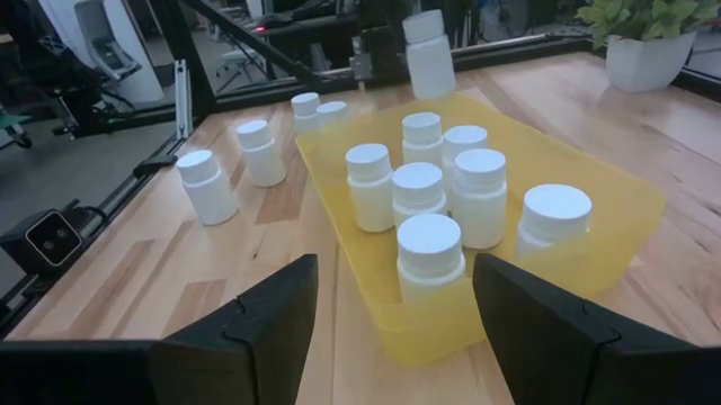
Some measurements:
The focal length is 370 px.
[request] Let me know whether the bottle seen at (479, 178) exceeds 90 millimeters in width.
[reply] Nope.
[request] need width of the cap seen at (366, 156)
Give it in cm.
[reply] 3.5 centimeters.
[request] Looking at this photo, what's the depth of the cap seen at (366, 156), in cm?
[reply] 29.8 centimeters.
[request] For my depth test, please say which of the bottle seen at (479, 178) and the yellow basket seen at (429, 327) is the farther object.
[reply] The bottle.
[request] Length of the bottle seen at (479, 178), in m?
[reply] 0.076 meters.
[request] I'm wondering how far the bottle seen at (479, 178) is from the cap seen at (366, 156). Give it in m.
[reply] 0.092 meters.
